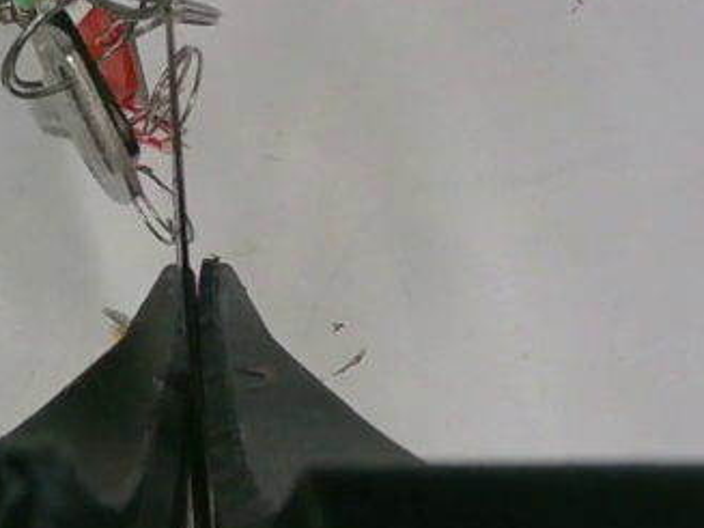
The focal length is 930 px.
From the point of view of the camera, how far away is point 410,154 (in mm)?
427

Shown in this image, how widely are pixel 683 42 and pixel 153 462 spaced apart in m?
0.471

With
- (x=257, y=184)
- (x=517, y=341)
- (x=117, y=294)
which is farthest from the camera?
(x=517, y=341)

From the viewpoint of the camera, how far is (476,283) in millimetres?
433

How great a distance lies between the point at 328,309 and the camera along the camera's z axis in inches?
15.96

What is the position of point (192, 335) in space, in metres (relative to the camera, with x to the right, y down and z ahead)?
(-0.019, 0.008, 0.109)

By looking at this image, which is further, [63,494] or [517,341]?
[517,341]

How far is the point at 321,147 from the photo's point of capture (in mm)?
411

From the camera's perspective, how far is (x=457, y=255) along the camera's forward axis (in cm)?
43.1

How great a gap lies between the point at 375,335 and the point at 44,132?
0.165 metres

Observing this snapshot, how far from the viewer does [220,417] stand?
0.285 feet

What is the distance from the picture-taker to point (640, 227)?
46.8cm

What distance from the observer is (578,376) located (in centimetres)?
44.6

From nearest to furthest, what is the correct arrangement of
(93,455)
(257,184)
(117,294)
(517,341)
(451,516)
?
(451,516), (93,455), (117,294), (257,184), (517,341)

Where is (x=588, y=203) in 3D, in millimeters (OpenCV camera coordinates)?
(109, -30, 459)

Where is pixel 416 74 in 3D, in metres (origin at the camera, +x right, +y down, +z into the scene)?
(0.028, -0.088, 0.432)

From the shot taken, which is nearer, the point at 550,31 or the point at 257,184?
the point at 257,184

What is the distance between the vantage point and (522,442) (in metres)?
0.433

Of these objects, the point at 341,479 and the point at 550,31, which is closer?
the point at 341,479

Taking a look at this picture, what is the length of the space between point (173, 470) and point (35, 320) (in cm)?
30.8

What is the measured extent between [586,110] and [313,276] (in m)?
0.163

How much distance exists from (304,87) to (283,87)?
0.033 ft

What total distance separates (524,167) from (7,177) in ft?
0.772
